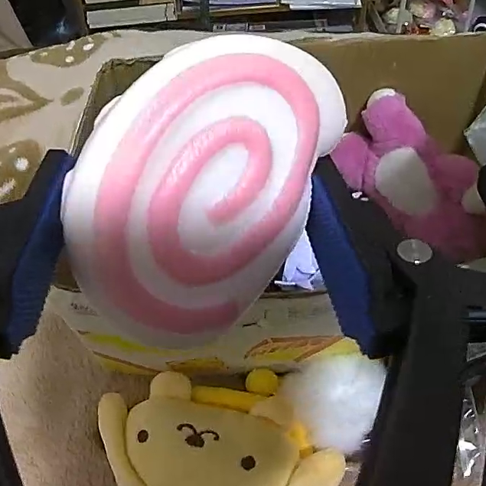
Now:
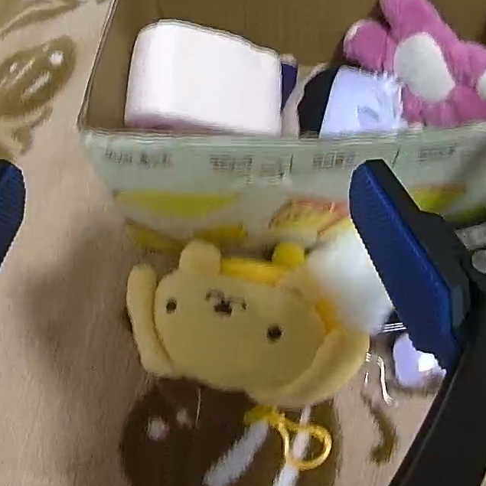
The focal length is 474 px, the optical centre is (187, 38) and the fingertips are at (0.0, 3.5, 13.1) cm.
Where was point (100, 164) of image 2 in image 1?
[66, 311]
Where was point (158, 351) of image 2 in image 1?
[131, 475]
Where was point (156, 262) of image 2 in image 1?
[127, 388]
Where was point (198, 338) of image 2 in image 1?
[171, 466]
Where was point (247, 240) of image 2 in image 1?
[222, 367]
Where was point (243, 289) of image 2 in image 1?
[215, 420]
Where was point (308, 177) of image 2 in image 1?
[284, 323]
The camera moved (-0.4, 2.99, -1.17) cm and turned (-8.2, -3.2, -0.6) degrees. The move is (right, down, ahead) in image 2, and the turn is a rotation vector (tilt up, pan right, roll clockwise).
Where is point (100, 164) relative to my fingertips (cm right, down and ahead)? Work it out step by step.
Match in image 1: (66, 311)
Lens distortion: too large to triangulate
Estimated depth ≈ 18.1 cm
Right of the camera ≈ -3.4 cm
Down from the camera ≈ 5.0 cm
Offset = (right, down, depth) − fingertips = (-3.4, 5.0, 18.1) − (0.0, 3.5, 13.1) = (-3.4, 1.5, 5.0) cm
Would the fingertips close on that exact spot? no
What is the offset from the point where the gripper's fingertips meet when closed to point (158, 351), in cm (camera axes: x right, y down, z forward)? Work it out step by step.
Match in image 1: (131, 475)
Lens distortion: too large to triangulate
Estimated depth ≈ 17.7 cm
Right of the camera ≈ -1.3 cm
Down from the camera ≈ 14.0 cm
Offset = (right, down, depth) − fingertips = (-1.3, 14.0, 17.7) − (0.0, 3.5, 13.1) = (-1.3, 10.5, 4.6) cm
Would the fingertips close on that exact spot? no
